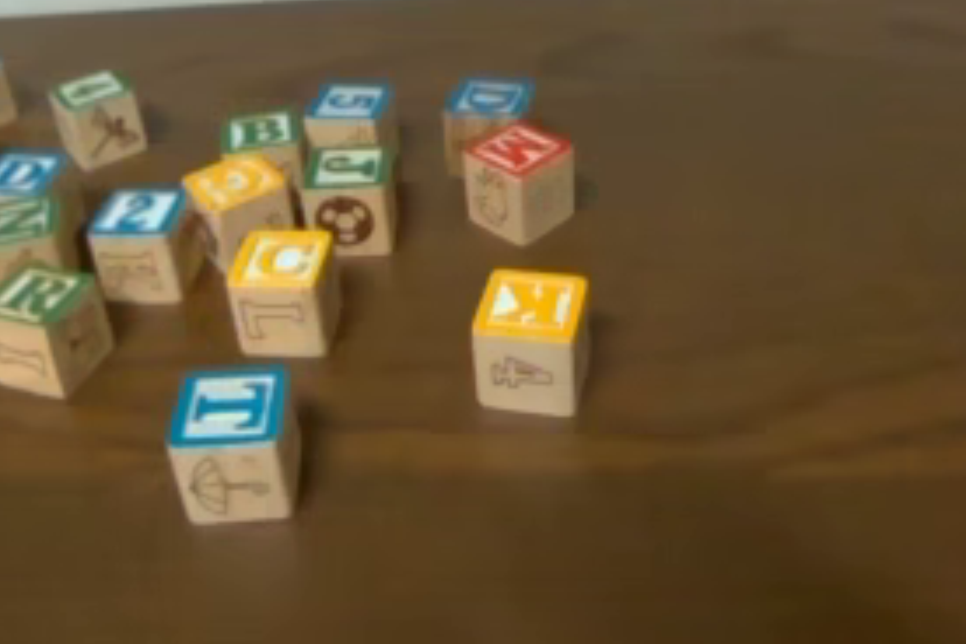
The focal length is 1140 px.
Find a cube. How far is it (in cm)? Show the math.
Pixel: (36, 320)
Opposite edges: (42, 267), (42, 393)
Size in pixels = 393 - 267 = 126 px
True size ≈ 4.1 cm
Distance = focal length * true size / size in pixels = 1140 * 4.1 / 126 = 37.1 cm
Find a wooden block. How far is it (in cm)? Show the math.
Pixel: (526, 337)
Opposite edges: (530, 274), (530, 411)
Size in pixels = 411 - 274 = 137 px
True size ≈ 4.1 cm
Distance = focal length * true size / size in pixels = 1140 * 4.1 / 137 = 34.1 cm
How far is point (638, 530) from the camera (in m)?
0.302
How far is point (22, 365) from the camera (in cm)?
36.5
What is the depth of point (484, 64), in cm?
54.5
